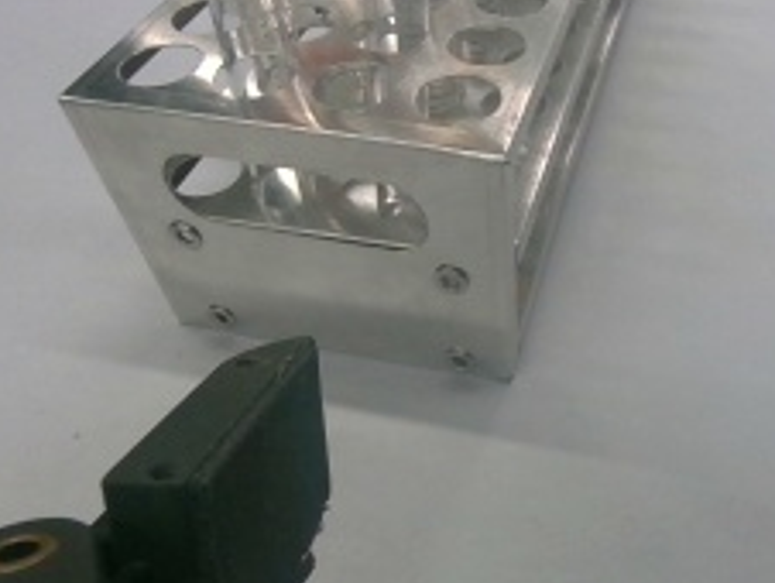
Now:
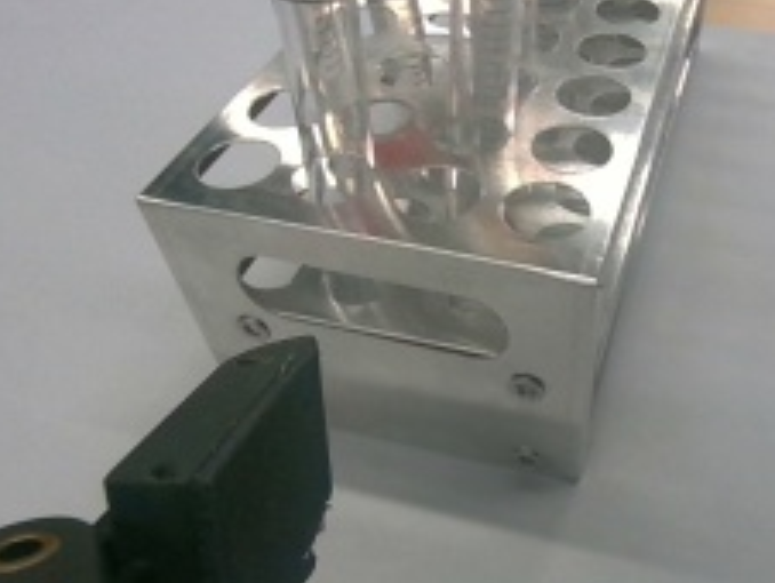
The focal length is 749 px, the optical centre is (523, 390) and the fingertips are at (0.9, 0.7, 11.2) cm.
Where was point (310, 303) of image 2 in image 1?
[240, 209]
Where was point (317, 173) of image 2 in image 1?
[238, 71]
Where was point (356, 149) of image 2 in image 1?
[276, 49]
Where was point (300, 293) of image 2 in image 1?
[231, 201]
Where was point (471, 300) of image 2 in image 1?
[389, 186]
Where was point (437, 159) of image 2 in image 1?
[355, 57]
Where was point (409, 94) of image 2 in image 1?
[329, 1]
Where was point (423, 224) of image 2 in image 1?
[340, 114]
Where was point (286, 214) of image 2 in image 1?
[207, 108]
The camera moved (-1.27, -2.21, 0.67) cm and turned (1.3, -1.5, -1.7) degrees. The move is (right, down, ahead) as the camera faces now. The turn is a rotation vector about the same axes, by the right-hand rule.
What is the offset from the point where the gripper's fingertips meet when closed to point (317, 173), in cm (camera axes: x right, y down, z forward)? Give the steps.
In image 1: (238, 71)
Lens distortion: small
Corrected for the turn = (238, 71) rotated by (-1.3, 1.5, 1.7) degrees = (272, 86)
Parallax in y = 86 - 173 = -87 px
Pixels from centre = 86 - 390 = -304 px
Depth = (focal length · move down - pixels from centre · move ahead) / parallax = (749 · (-2.21) - (-304) · 0.67) / (-87) = (-1655.29 - (-203.68)) / (-87) = -1451.61 / (-87) = 16.7 cm
Right of the camera = (x - centre x) · depth / focal length = (317 - 523) · 16.7 / 749 = -4.6 cm
Down from the camera = (y - centre y) · depth / focal length = (173 - 390) · 16.7 / 749 = -4.8 cm
Offset = (right, down, depth) - fingertips = (-4.6, -4.8, 16.7) - (0.9, 0.7, 11.2) = (-5.5, -5.5, 5.5) cm
Between the fingers? no
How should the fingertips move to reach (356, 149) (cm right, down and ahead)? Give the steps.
In image 1: (276, 49)
Lens distortion: small
Corrected for the turn = (276, 49) rotated by (-1.3, 1.5, 1.7) degrees = (310, 65)
Parallax in y = 65 - 149 = -84 px
Pixels from centre = 65 - 390 = -325 px
Depth = (focal length · move down - pixels from centre · move ahead) / parallax = (749 · (-2.21) - (-325) · 0.67) / (-84) = (-1655.29 - (-217.75)) / (-84) = -1437.54 / (-84) = 17.1 cm
Right of the camera = (x - centre x) · depth / focal length = (356 - 523) · 17.1 / 749 = -3.8 cm
Down from the camera = (y - centre y) · depth / focal length = (149 - 390) · 17.1 / 749 = -5.5 cm
Offset = (right, down, depth) - fingertips = (-3.8, -5.5, 17.1) - (0.9, 0.7, 11.2) = (-4.7, -6.2, 5.9) cm
Between the fingers? no
